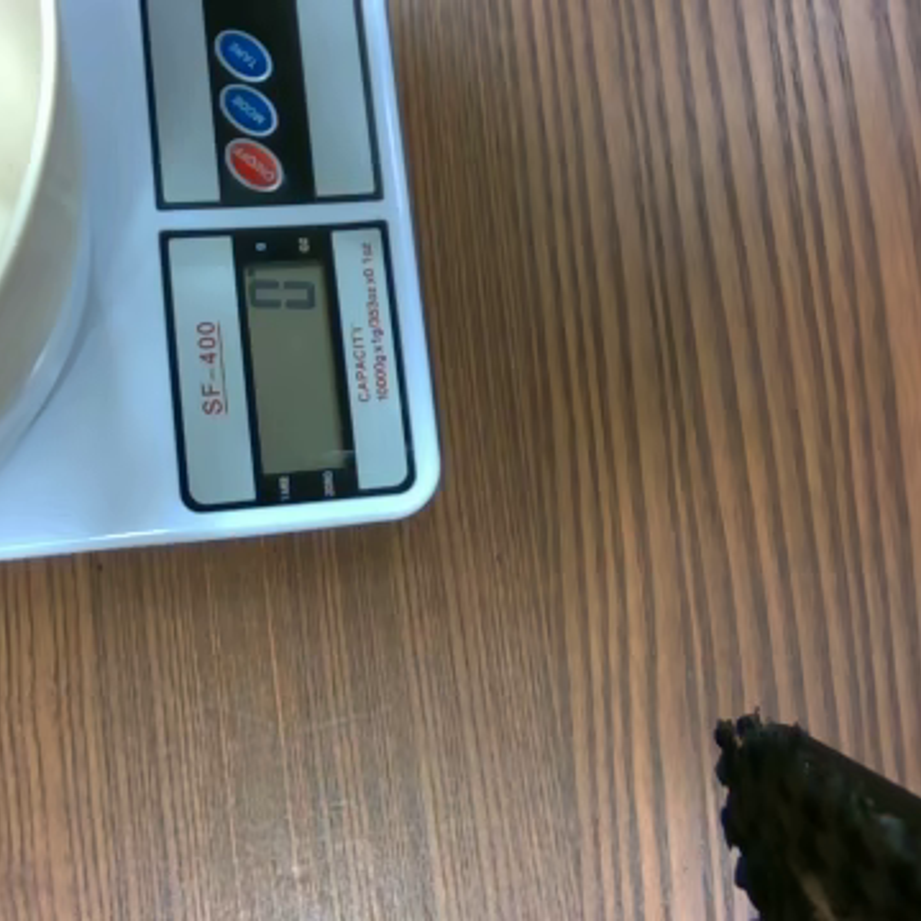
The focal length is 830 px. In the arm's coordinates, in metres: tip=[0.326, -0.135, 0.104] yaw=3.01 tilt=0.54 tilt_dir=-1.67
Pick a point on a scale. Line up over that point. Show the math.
Scale: pixel (223, 410)
Going straight down, the gripper lands at: (364, 630)
Error right in the image ≈ -0.034 m
Error up in the image ≈ 0.054 m
Image right, in the arm's axes = (cos(yaw), sin(yaw)) = (cos(3.01), sin(3.01)) = (-0.991, 0.131)
Image up, in the arm's axes = (-sin(yaw), cos(yaw)) = (-0.131, -0.991)
Move = error right * image right + error up * image up = -0.034 * (-0.991, 0.131) + 0.054 * (-0.131, -0.991) = (0.027, -0.058) m
Target = tip + move = (0.326, -0.135) + (0.027, -0.058) = (0.353, -0.193) m
Distance to move = sqrt(0.027^2 + (-0.058)^2) = 0.064 m
Lined up to begin with (within 0.02 m)? 0.064 >= 0.02, so no
